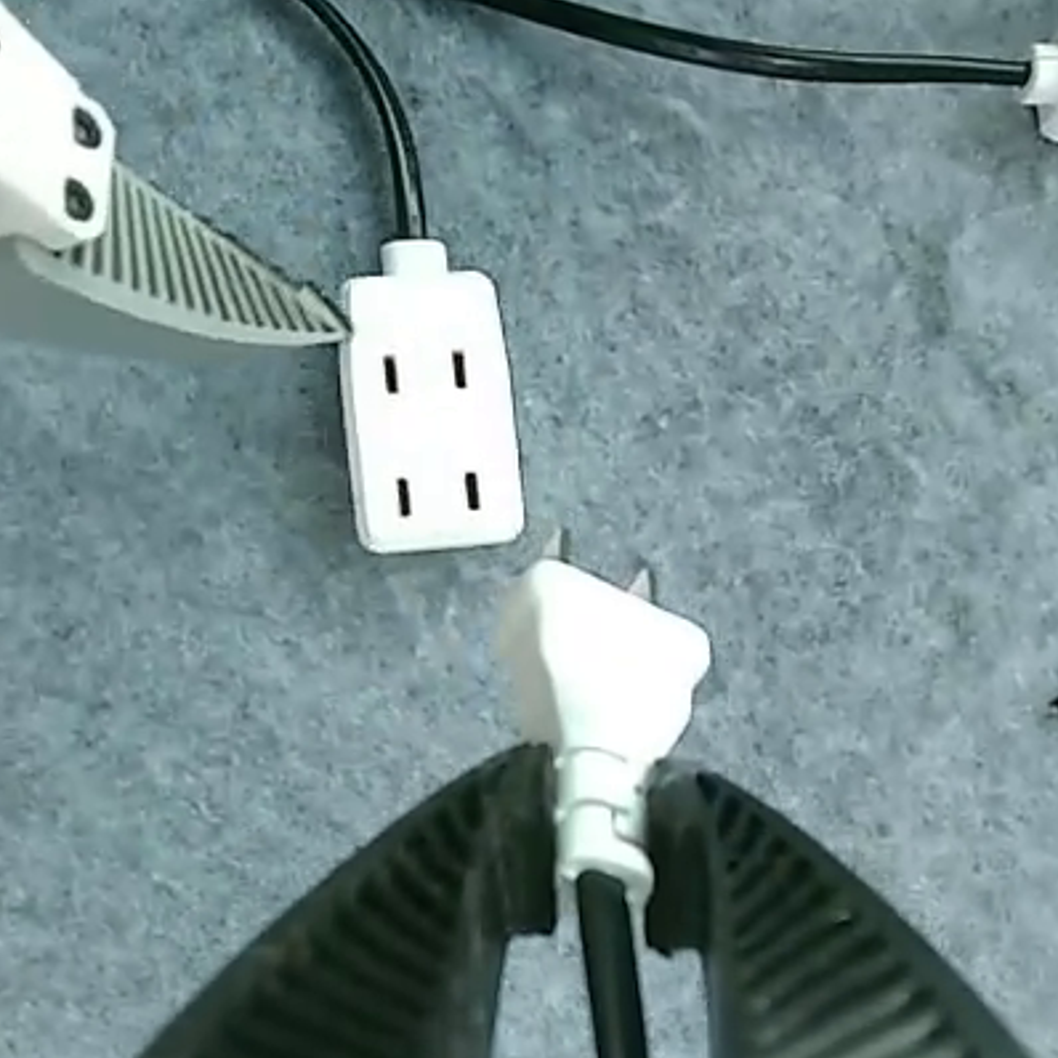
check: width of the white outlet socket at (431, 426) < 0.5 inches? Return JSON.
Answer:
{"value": false}
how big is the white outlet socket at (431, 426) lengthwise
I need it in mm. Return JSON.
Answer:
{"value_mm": 59}
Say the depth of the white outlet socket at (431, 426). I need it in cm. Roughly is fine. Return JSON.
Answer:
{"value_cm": 22}
